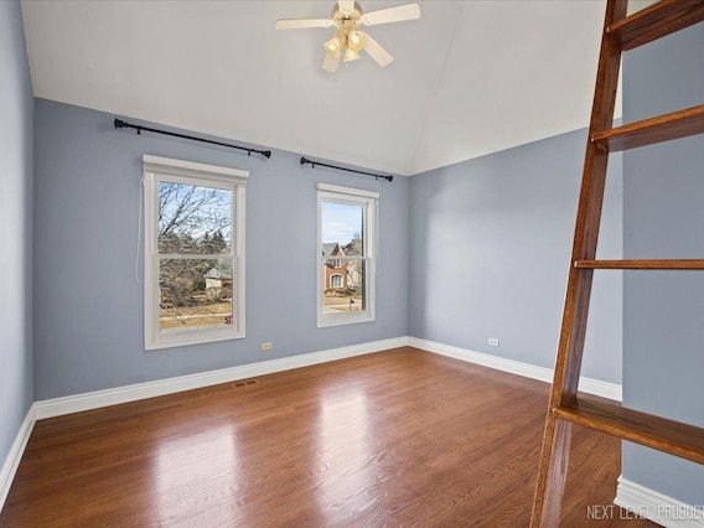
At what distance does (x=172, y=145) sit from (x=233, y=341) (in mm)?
2045

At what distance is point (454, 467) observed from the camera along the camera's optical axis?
2193mm

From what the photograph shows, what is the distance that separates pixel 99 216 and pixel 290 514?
2.79m

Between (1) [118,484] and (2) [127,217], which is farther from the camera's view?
(2) [127,217]

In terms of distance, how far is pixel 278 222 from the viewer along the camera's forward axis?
4.03 m

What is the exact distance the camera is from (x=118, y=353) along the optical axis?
10.0 feet

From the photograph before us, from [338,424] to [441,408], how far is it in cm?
94

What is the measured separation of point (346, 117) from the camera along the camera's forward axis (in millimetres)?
4123

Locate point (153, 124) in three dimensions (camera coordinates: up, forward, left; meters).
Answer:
(1.30, 3.22, 1.85)

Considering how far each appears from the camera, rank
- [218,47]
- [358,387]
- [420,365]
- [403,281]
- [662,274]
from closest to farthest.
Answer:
[662,274]
[218,47]
[358,387]
[420,365]
[403,281]

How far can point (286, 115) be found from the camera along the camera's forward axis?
3.78 metres

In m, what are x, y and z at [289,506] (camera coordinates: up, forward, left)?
(-1.24, 1.81, 0.32)

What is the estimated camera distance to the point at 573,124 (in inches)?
143

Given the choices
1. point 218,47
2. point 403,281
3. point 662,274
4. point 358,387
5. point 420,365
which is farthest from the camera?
point 403,281

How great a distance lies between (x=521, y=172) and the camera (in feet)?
13.4

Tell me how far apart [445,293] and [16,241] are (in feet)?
14.3

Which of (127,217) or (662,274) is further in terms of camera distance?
(127,217)

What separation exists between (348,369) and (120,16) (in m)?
3.83

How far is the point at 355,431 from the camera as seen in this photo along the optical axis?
103 inches

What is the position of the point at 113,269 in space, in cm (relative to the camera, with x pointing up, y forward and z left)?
(-5, 303, 211)

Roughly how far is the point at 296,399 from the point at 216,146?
8.59 ft

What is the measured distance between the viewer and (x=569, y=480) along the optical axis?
211 centimetres

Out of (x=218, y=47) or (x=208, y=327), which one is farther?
(x=208, y=327)
